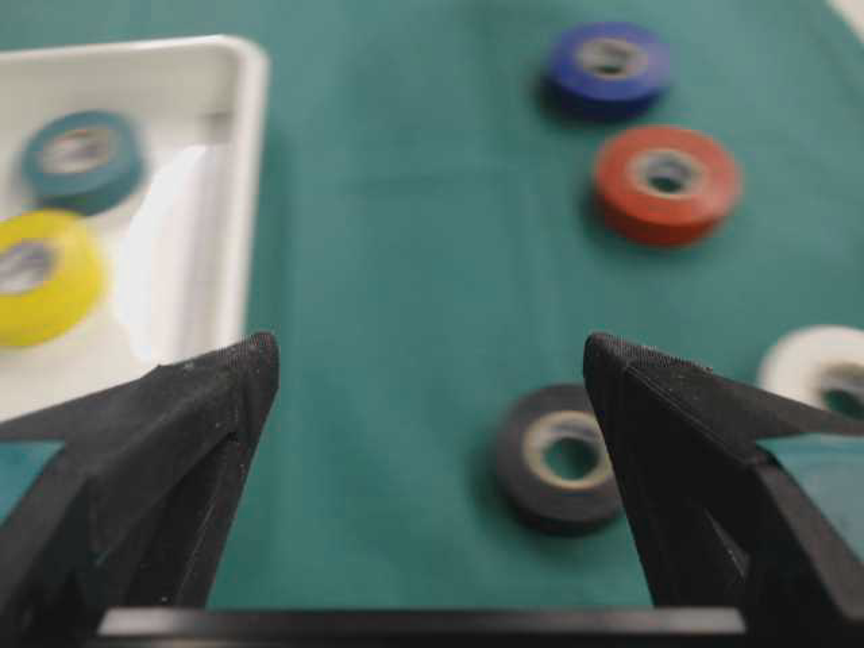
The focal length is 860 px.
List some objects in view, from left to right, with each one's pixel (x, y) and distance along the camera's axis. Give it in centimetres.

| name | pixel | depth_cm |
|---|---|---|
| yellow tape roll | [51, 272] | 44.7 |
| blue tape roll | [88, 162] | 49.5 |
| white tray | [177, 250] | 47.9 |
| black tape roll | [548, 502] | 36.6 |
| blue tape roll | [608, 70] | 53.2 |
| red tape roll | [658, 185] | 49.1 |
| white tape roll | [807, 365] | 39.9 |

